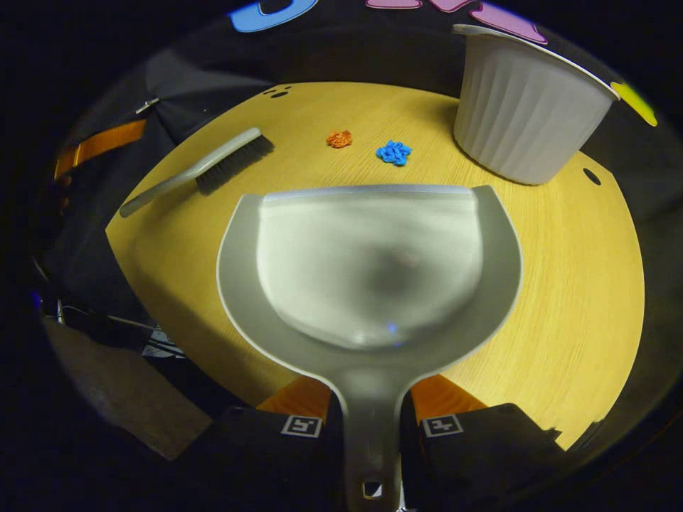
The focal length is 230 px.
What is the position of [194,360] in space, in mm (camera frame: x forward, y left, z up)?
(194, 174, -131)

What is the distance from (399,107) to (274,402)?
0.510 metres

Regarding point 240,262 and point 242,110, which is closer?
point 240,262

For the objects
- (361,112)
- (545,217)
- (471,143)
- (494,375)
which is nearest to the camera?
(494,375)

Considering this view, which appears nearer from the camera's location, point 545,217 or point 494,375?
point 494,375

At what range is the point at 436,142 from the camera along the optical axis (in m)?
0.286

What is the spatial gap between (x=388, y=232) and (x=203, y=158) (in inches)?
11.28

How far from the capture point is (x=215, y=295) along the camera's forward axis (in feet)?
0.740

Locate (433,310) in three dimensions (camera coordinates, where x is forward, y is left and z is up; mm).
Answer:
(145, -64, -43)

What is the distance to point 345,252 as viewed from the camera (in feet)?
0.555

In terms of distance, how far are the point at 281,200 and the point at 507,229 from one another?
0.582 ft

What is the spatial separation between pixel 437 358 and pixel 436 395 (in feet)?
0.093

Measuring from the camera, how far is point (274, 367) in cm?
18.3

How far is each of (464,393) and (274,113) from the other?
595mm

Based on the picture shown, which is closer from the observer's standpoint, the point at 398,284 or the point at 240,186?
the point at 398,284

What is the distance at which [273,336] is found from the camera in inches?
5.18

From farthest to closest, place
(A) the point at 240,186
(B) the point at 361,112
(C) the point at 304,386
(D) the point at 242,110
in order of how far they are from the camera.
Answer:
(D) the point at 242,110 > (B) the point at 361,112 > (A) the point at 240,186 > (C) the point at 304,386

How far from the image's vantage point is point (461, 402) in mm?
72

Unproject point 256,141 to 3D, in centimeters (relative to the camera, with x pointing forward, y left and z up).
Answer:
(29.4, 13.8, 19.9)

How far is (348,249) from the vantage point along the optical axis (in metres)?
0.169

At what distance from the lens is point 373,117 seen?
337mm

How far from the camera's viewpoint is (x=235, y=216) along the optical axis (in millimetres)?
165

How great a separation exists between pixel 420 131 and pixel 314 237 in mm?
290
